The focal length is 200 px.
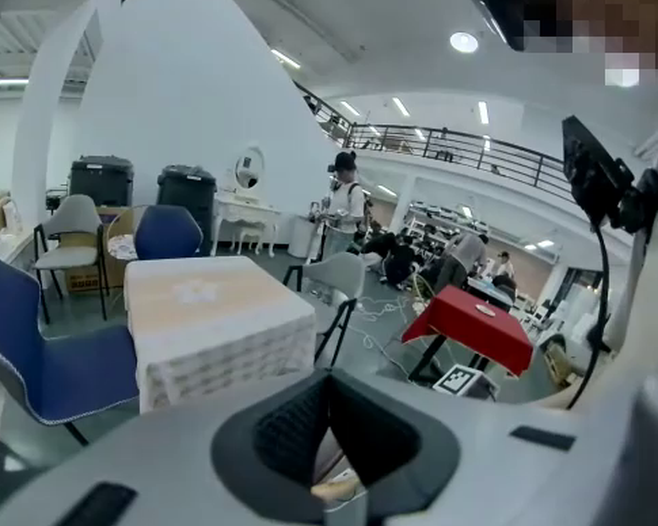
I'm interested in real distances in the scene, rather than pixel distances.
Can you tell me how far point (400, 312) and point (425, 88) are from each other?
586.7 centimetres

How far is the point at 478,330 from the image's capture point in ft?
3.494

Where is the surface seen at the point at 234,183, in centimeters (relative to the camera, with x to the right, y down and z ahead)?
(-135.3, -114.4, 267.9)

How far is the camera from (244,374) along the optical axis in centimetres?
63.2

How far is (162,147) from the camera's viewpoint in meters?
1.813

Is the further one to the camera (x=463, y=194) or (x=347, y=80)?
(x=347, y=80)

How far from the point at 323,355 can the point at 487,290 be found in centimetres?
235.0

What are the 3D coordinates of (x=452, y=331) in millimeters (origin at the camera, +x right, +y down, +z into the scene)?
(797, 438, 1162)

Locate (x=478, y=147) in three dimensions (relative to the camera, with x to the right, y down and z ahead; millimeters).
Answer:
(3385, -2672, 3714)

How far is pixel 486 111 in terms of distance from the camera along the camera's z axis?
4298mm

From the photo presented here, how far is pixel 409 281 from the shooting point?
4.144 meters

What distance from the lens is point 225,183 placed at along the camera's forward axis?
2.590 m

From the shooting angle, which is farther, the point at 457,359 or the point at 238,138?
the point at 238,138

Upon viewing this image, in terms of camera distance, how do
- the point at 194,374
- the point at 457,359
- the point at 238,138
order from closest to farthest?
the point at 194,374 → the point at 457,359 → the point at 238,138

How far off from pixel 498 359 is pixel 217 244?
3360 millimetres

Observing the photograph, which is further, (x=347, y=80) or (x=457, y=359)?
(x=347, y=80)

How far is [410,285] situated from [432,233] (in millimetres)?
1520

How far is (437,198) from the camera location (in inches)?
198.62

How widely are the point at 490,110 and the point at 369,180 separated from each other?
4.269 meters

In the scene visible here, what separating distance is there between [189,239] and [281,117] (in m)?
2.576

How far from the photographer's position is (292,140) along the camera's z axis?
3051 millimetres

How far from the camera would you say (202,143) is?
2.145m

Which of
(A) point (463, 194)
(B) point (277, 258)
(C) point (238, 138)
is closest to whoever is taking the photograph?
(C) point (238, 138)
